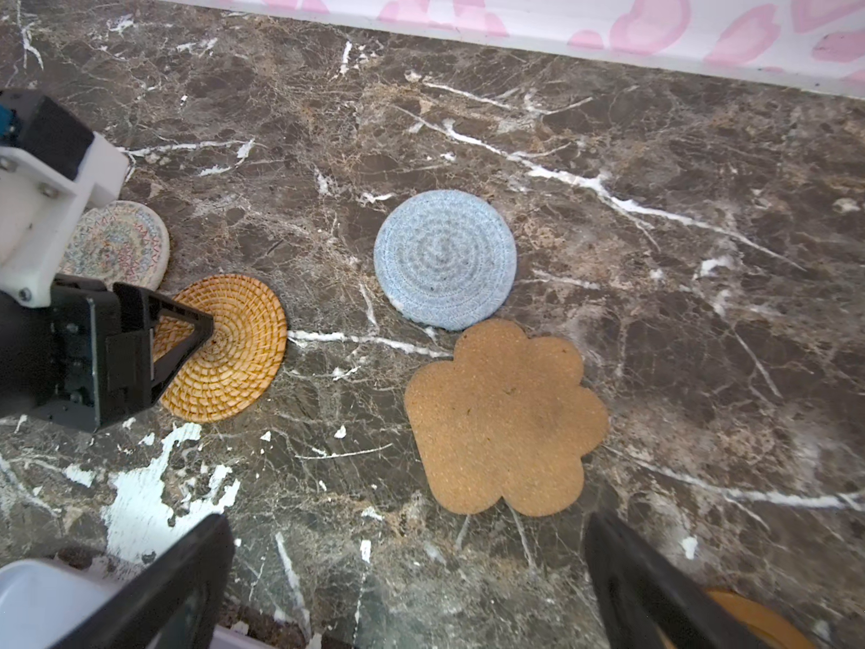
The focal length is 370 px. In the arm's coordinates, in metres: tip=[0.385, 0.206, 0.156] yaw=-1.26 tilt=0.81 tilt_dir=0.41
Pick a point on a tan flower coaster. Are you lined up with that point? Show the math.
Tan flower coaster: at (505, 418)
Where the gripper would land if it went straight down: (427, 490)
Error right in the image ≈ 0.051 m
Error up in the image ≈ 0.040 m
Image right, in the arm's axes = (cos(yaw), sin(yaw)) = (cos(-1.26), sin(-1.26)) = (0.306, -0.952)
Image up, in the arm's axes = (-sin(yaw), cos(yaw)) = (0.952, 0.306)
Move = error right × image right + error up × image up = 0.051 × (0.306, -0.952) + 0.040 × (0.952, 0.306) = (0.054, -0.036) m
Goal = tip + move = (0.385, 0.206) + (0.054, -0.036) = (0.439, 0.170) m
Length of the move = √(0.054² + (-0.036)²) = 0.065 m
Lined up (within 0.02 m)? 0.065 ≥ 0.02, so no
